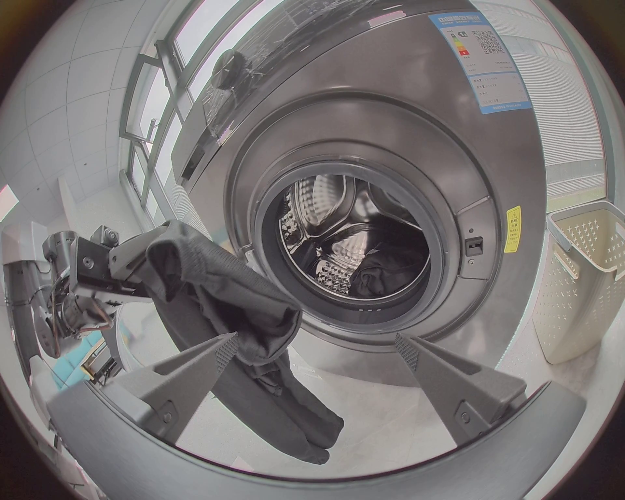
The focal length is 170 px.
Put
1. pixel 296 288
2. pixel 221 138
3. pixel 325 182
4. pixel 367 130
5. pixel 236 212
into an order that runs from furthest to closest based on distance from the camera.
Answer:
pixel 325 182 > pixel 296 288 > pixel 236 212 > pixel 221 138 > pixel 367 130

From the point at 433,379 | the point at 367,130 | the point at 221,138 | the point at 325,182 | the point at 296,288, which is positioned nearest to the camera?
the point at 433,379

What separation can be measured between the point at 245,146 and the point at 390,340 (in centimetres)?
42.2

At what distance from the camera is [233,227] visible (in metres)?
0.319

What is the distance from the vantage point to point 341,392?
442 mm

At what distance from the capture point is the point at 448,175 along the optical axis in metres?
0.130

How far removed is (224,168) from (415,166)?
27.2cm

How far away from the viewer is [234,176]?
25.0 cm

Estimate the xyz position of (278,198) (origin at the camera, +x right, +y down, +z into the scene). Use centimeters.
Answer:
(-5.4, -8.1, 25.8)

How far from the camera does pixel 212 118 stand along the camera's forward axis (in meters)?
0.190

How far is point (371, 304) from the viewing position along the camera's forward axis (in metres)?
0.357

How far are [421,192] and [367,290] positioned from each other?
0.925 ft

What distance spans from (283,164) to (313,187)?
1.114 feet

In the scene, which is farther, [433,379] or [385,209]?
[385,209]

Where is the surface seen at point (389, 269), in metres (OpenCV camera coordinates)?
(0.156, 0.040, 0.328)

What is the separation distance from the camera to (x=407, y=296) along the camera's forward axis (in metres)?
0.288

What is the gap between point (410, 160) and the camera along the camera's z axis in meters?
0.143

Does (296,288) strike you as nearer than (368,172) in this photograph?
No

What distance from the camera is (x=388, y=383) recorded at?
1.285ft

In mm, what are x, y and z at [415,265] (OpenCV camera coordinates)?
(205, 32, 305)

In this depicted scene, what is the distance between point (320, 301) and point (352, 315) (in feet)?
0.269

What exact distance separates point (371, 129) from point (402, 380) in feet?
1.794
